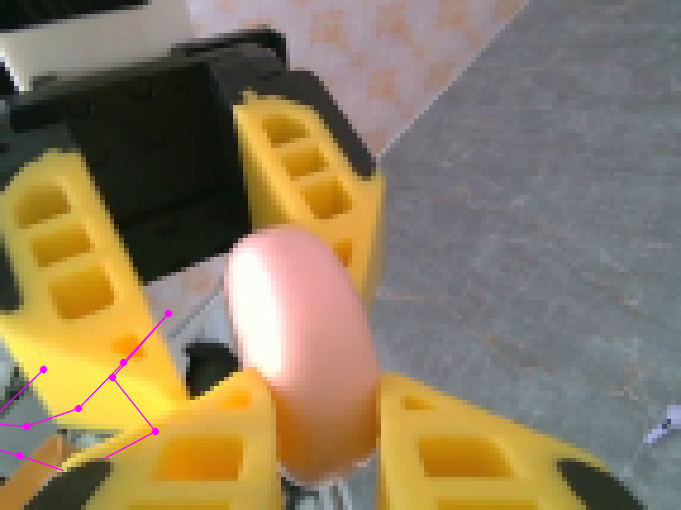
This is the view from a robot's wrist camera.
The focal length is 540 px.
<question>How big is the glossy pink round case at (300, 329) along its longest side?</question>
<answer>4 centimetres</answer>
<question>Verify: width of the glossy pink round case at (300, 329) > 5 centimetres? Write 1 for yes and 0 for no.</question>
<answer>0</answer>
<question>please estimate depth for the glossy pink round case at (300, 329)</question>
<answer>8 centimetres</answer>
